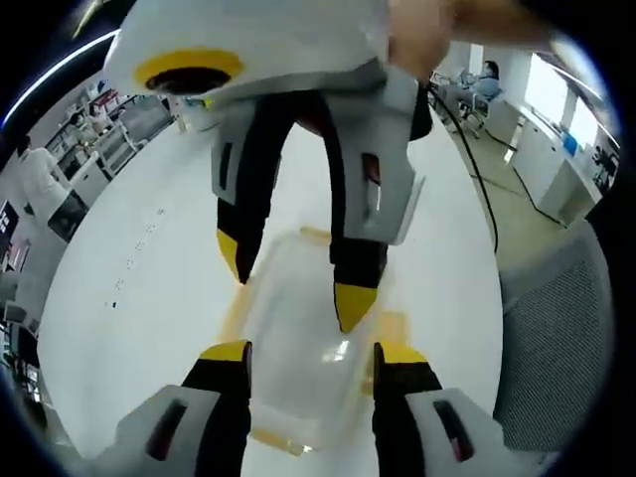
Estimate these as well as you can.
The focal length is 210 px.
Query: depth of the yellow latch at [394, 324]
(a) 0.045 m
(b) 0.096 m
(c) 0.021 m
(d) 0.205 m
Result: d
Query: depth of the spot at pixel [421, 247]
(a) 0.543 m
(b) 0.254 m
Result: b
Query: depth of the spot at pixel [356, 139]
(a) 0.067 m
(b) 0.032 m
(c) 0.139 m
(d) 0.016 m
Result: a
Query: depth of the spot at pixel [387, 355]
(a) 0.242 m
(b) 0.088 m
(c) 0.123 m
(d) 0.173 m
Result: b
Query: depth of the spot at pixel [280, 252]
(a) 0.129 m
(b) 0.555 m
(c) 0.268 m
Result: c
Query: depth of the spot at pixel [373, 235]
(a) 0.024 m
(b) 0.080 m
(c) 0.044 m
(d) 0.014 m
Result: b
